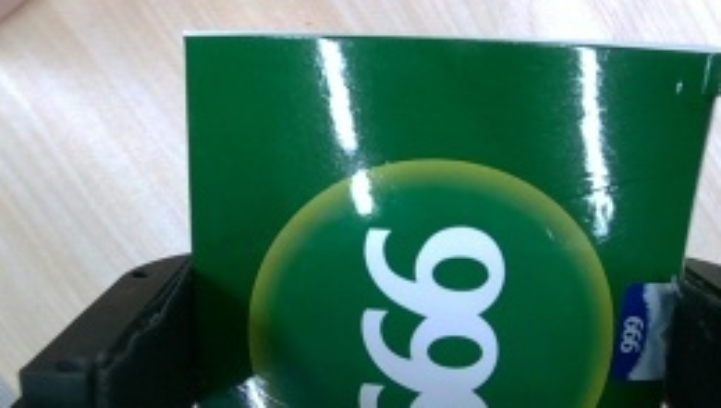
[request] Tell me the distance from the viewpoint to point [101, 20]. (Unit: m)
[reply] 0.218 m
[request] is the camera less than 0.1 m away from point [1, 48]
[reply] No
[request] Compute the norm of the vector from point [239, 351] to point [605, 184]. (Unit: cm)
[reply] 5.5 cm
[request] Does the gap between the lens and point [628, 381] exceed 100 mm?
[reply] No
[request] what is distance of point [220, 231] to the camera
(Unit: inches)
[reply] 3.3 in
